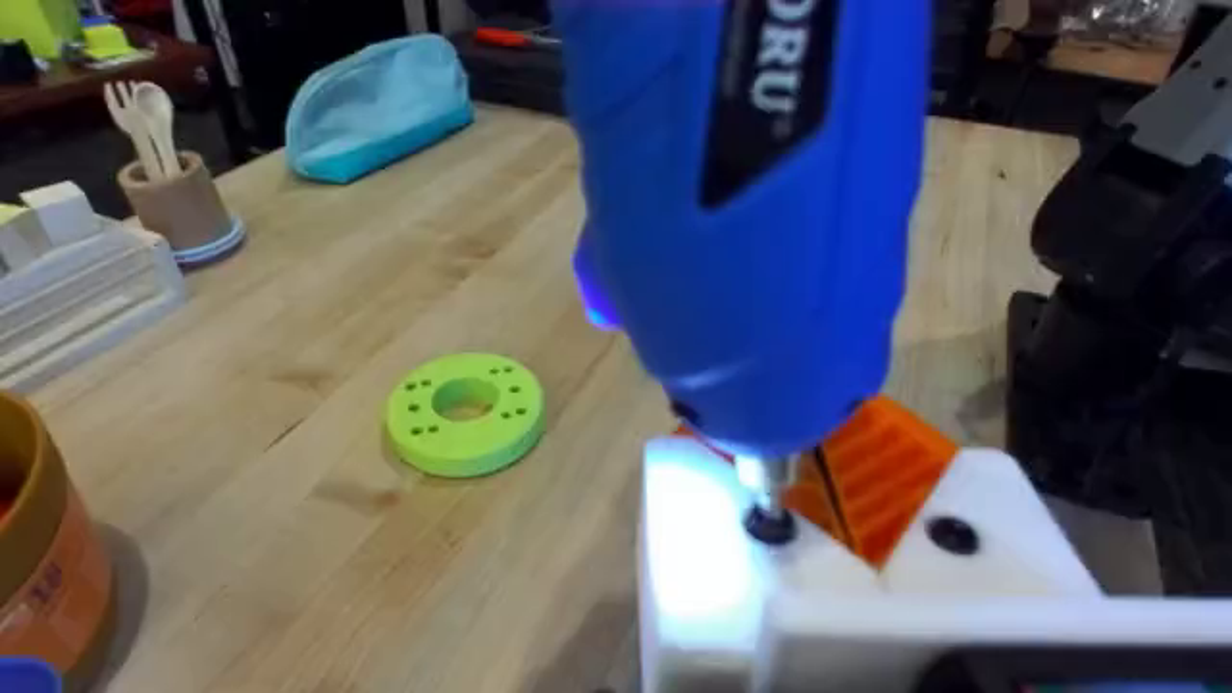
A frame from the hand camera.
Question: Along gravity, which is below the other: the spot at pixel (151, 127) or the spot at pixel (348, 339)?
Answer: The spot at pixel (348, 339).

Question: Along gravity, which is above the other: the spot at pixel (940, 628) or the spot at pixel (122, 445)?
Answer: The spot at pixel (940, 628).

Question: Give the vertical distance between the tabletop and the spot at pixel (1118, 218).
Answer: 146 mm.

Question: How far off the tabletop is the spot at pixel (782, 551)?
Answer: 213 mm.

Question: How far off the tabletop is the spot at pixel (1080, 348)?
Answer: 57 mm.

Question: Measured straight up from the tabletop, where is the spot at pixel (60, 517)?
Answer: 78 mm.

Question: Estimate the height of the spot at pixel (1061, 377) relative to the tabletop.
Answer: 33 mm.

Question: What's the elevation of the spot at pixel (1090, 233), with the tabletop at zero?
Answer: 136 mm.

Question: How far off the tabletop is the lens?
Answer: 287 mm.

